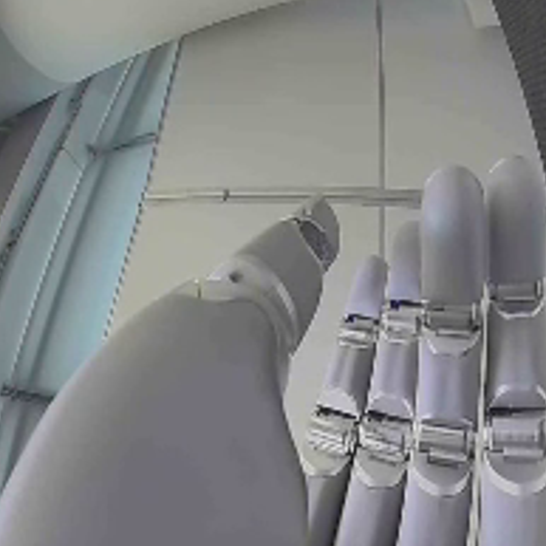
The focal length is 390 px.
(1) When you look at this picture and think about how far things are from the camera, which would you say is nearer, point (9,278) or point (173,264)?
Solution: Point (173,264), by the look of it.
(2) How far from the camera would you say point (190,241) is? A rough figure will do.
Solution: It's roughly 142 centimetres from the lens.
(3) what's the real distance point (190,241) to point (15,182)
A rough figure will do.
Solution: I'd say 117 centimetres.
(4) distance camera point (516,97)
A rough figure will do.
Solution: Depth: 125 centimetres.
